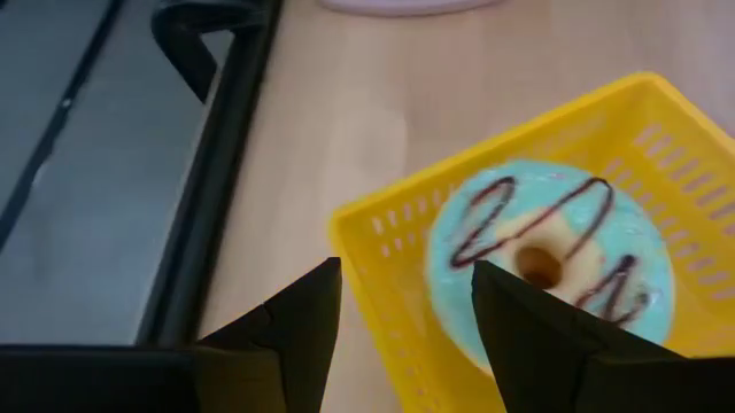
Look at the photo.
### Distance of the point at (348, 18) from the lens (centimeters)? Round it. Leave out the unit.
27

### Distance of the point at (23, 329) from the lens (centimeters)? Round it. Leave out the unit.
107

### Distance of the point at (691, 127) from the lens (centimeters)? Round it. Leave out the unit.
15

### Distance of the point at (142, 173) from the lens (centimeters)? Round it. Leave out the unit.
125

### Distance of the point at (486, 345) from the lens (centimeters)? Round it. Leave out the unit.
9

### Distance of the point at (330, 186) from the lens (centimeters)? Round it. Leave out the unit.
21

